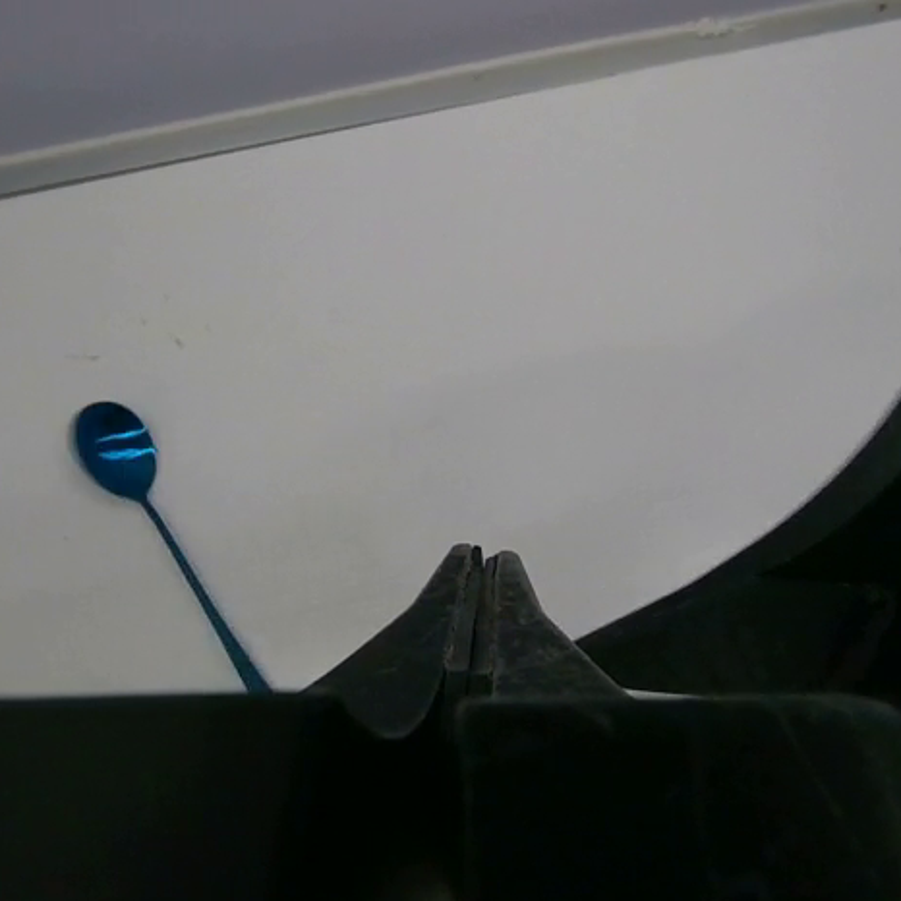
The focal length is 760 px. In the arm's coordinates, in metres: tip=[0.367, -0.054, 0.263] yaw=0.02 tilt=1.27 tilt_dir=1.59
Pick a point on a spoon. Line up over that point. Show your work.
Spoon: pixel (115, 443)
Going straight down, the gripper lands at: (505, 693)
Offset right in the picture ≈ -0.220 m
Offset up in the picture ≈ 0.133 m
Picture right, in the arm's axes = (cos(yaw), sin(yaw)) = (cos(0.02), sin(0.02)) = (1.000, 0.020)
Picture up, in the arm's axes = (-sin(yaw), cos(yaw)) = (-0.020, 1.000)
Move = offset right × picture right + offset up × picture up = -0.220 × (1.000, 0.020) + 0.133 × (-0.020, 1.000) = (-0.223, 0.129) m
New position = tip + move = (0.367, -0.054) + (-0.223, 0.129) = (0.144, 0.075) m
Length of the move = √((-0.223)² + 0.129²) = 0.258 m
Lined up before moving (within 0.02 m)? 0.258 ≥ 0.02, so no
